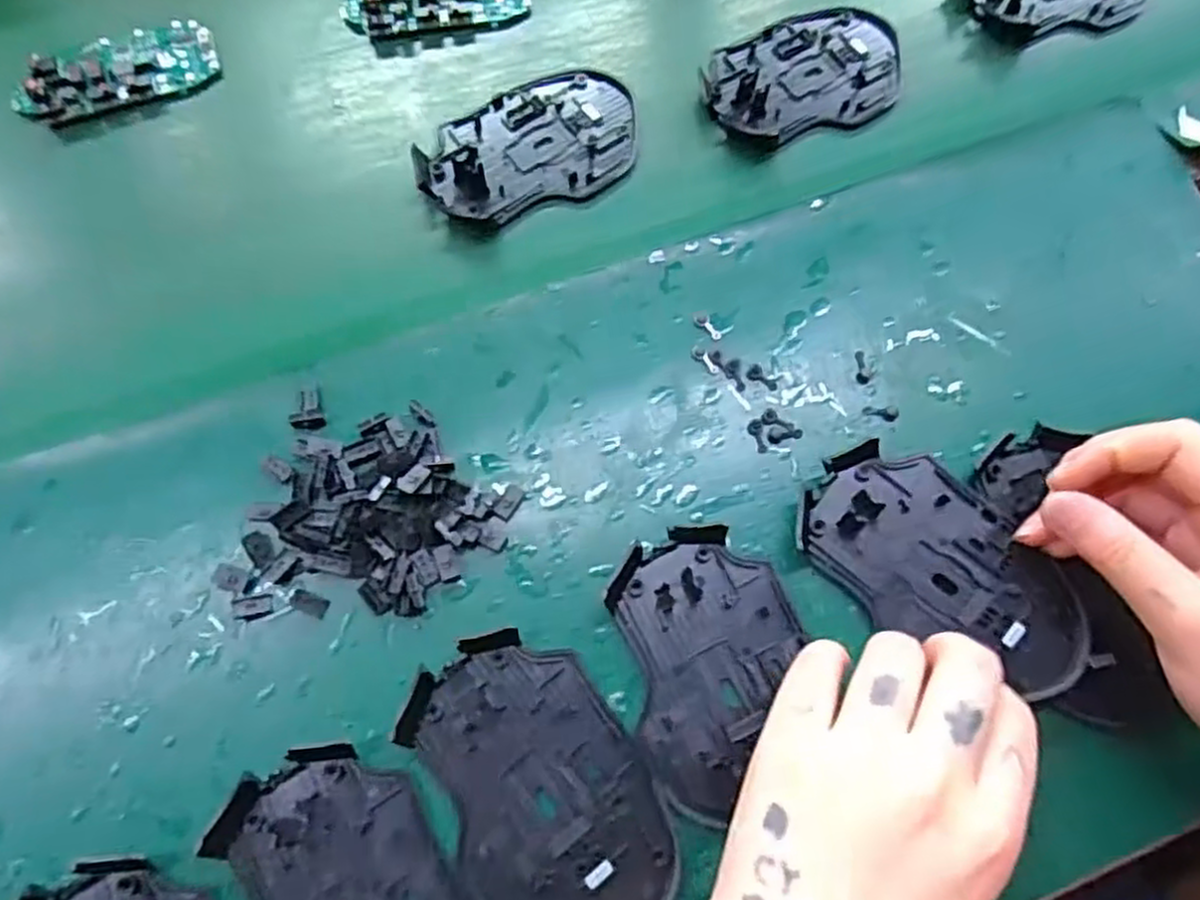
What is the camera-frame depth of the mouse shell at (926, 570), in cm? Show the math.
Edges: (826, 464), (1088, 668)
Actual size parallel to the image plane ≈ 13.3 cm
Size in the image = √((1088 − 826)² + (668 − 464)²) = 332 px
Focal length ≈ 770 px
Depth = focal length × actual size ÷ size in the image = 770 × 13.3 ÷ 332 = 30.8 cm
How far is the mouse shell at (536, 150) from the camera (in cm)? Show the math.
Edges: (416, 186), (635, 116)
Actual size parallel to the image plane ≈ 11.3 cm
Size in the image = √((635 − 416)² + (186 − 116)²) = 230 px
Depth = focal length × actual size ÷ size in the image = 770 × 11.3 ÷ 230 = 37.8 cm
